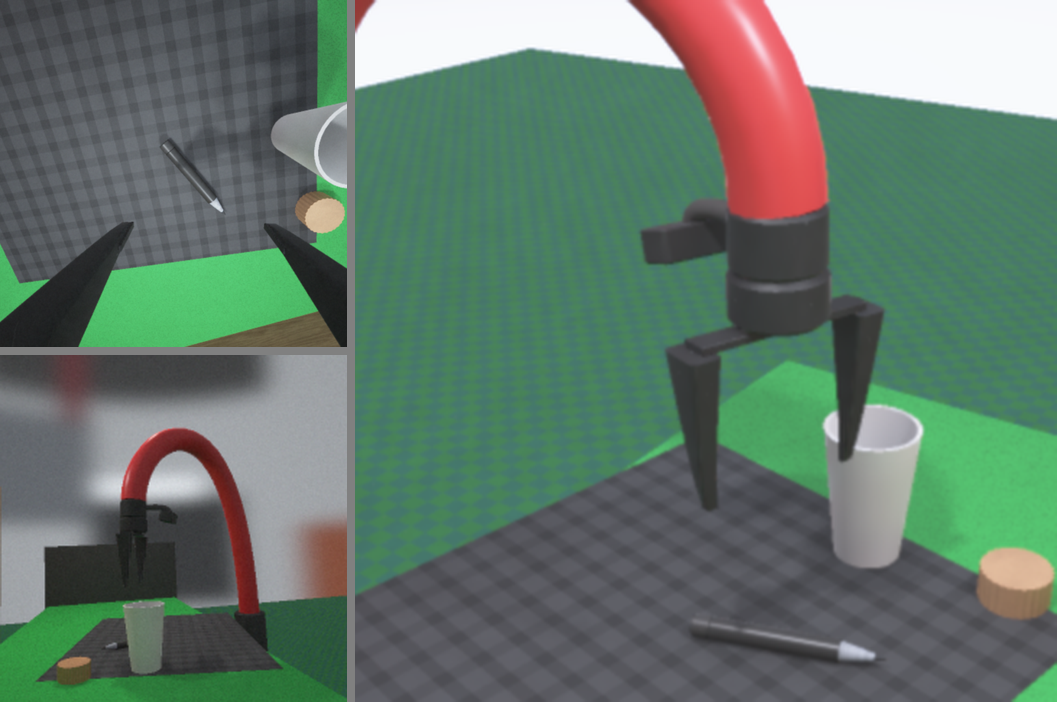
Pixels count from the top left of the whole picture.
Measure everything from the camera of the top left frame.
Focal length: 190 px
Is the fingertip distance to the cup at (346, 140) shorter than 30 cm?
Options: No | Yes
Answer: Yes
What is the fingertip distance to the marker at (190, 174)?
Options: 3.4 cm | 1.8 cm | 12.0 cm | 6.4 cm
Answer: 12.0 cm
